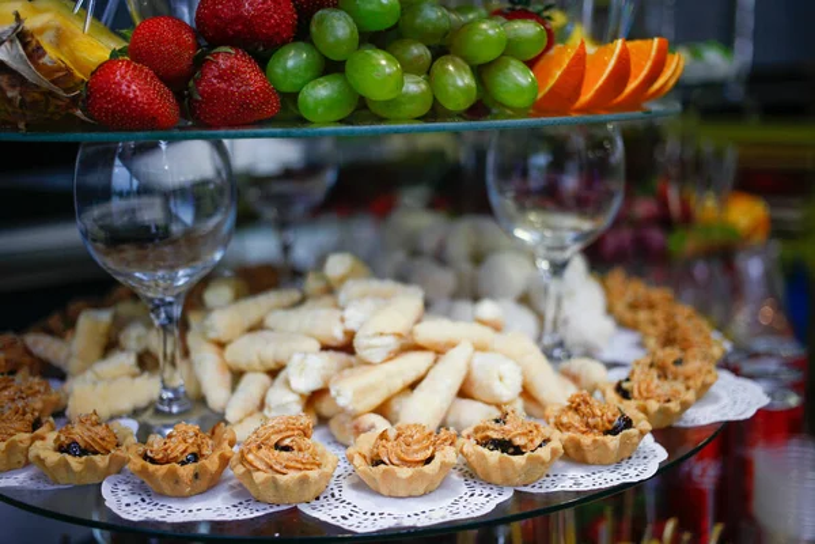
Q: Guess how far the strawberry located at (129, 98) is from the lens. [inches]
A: 25.1 inches
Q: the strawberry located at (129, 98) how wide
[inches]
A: 1.2 inches
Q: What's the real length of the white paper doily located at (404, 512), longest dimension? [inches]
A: 4.0 inches
